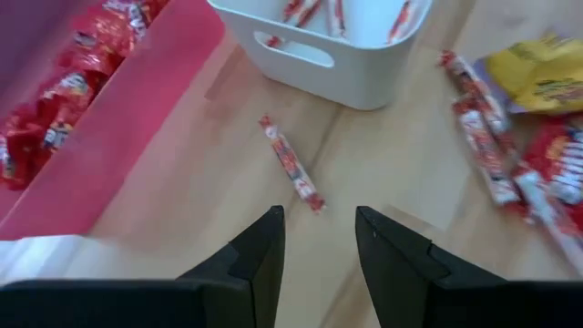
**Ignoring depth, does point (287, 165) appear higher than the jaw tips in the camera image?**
Yes.

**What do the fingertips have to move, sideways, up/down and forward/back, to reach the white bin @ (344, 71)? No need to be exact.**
To get to the white bin: 0.02 m right, 0.05 m up and 0.09 m forward.

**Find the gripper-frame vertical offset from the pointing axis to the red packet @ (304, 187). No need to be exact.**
The up/down offset of the red packet @ (304, 187) from the tool axis, in the end effector's frame, is 0.03 m down.

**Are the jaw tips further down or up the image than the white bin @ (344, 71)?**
In the image, the jaw tips appear further down.

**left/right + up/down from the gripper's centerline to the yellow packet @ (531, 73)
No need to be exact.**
You'd go 0.14 m right and 0.05 m up.

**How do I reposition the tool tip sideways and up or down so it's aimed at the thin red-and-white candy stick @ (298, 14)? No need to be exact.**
Shift 0.01 m left and 0.09 m up.

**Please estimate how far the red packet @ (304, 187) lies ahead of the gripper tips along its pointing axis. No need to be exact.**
Approx. 0.10 m.

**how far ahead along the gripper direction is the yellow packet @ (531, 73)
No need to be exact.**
Around 0.10 m to go.

